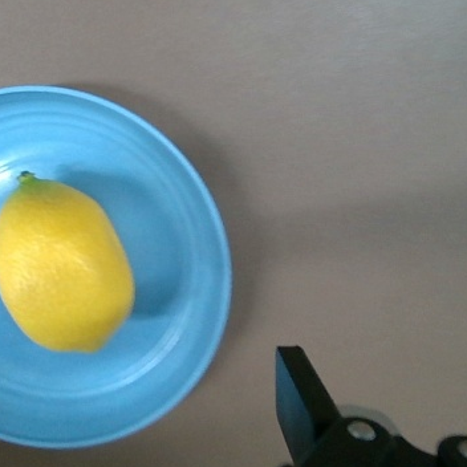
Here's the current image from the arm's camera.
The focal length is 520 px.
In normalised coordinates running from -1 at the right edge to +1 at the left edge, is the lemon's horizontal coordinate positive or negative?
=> positive
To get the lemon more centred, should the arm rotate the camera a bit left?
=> yes
